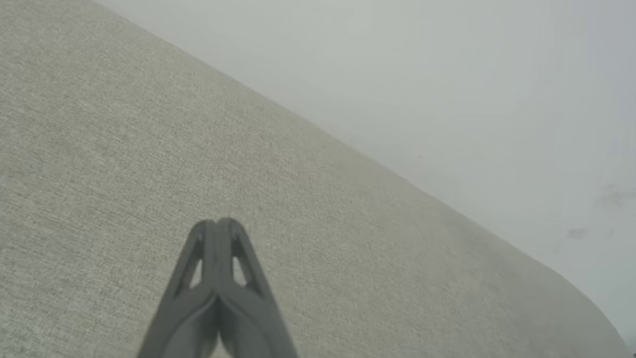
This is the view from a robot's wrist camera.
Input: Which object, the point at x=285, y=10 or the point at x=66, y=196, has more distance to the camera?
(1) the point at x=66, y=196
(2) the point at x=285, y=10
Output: 2
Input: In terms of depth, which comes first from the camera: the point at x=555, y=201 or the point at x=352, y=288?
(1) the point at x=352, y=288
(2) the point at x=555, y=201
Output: 1
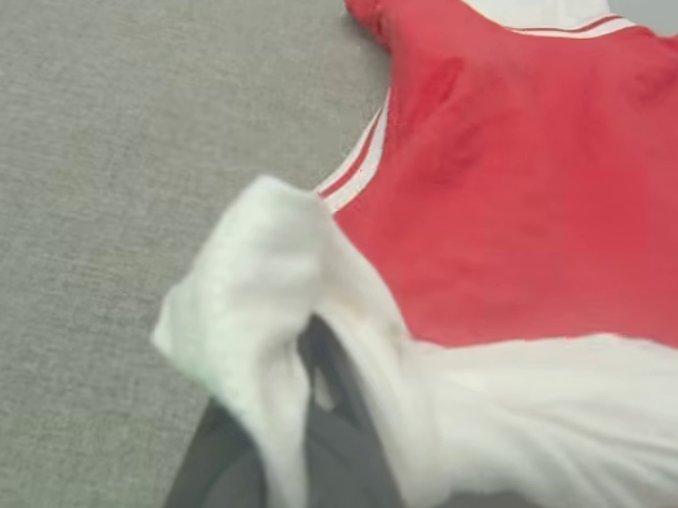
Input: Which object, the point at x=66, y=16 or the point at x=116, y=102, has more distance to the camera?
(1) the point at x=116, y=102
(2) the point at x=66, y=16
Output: 2
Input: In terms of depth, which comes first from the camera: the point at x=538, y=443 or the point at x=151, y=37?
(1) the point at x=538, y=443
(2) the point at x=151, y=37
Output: 1
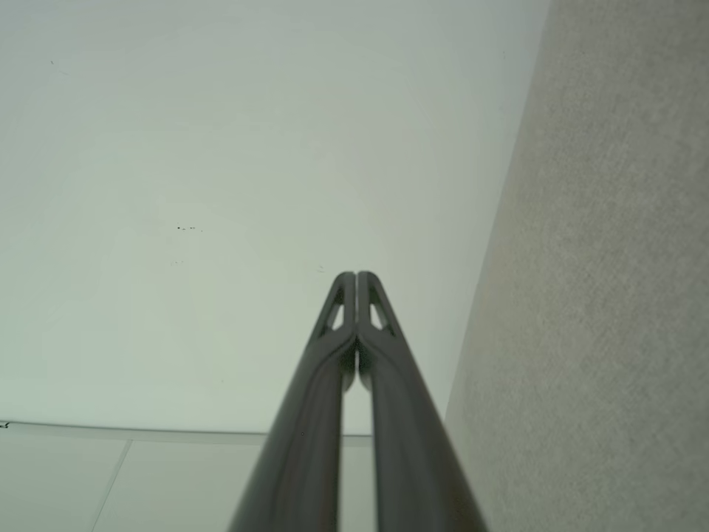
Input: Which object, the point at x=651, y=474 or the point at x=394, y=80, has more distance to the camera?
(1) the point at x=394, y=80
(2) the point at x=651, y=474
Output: 1
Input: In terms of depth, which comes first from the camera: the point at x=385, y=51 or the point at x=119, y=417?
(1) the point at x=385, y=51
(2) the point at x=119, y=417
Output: 1
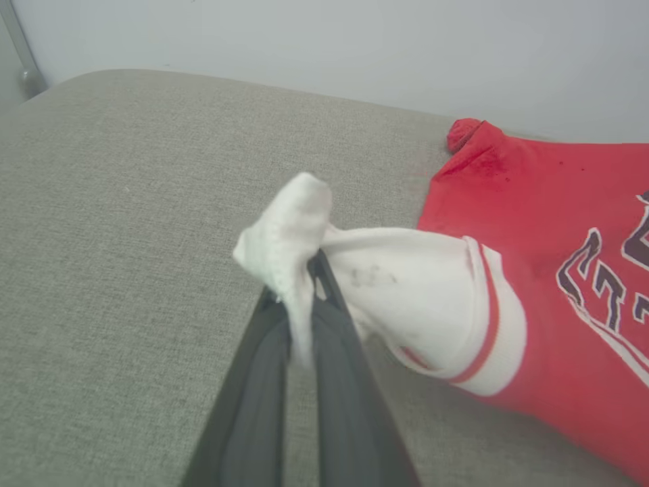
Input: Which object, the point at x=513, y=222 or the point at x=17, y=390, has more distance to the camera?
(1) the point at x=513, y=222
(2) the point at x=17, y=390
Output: 1
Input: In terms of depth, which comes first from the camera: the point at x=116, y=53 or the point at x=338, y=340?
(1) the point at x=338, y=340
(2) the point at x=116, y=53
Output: 1
